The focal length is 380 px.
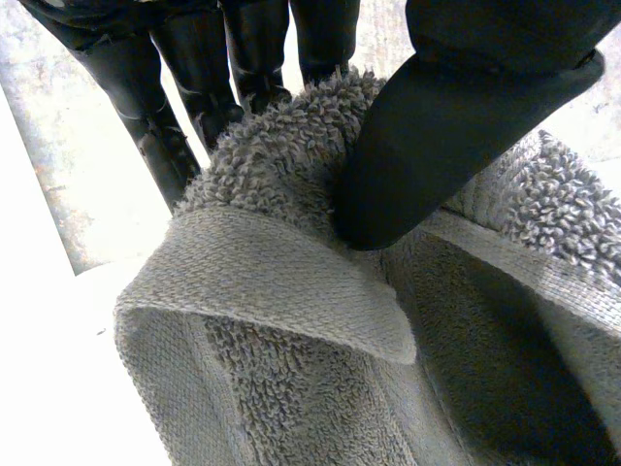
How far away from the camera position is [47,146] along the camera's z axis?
0.566 m

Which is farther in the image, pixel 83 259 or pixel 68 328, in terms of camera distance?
pixel 83 259

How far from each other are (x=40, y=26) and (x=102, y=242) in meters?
0.317

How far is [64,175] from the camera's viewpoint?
582 mm

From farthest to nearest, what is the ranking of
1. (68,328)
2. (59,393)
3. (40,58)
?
(40,58)
(68,328)
(59,393)

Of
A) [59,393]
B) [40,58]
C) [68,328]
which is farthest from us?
[40,58]

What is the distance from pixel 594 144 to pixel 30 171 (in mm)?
978

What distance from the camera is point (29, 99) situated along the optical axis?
54.5cm

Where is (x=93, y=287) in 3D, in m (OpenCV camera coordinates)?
(-0.310, 0.073, 0.538)

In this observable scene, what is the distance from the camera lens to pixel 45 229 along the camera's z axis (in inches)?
22.09

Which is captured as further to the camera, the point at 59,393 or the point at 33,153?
the point at 33,153

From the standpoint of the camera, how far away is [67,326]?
43.4 centimetres

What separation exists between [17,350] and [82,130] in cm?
33.0

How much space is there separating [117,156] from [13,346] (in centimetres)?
30.1

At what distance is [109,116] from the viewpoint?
56.9cm

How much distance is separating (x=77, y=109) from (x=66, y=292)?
0.270 m

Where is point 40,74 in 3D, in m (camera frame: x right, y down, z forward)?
(-0.387, -0.231, 0.539)

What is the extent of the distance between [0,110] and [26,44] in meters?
0.099

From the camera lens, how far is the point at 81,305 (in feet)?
1.592

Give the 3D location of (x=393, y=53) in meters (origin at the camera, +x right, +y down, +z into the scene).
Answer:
(0.133, -0.296, 0.615)

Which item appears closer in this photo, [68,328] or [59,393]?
[59,393]

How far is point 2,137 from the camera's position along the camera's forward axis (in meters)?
0.523

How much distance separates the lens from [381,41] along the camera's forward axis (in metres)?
0.606
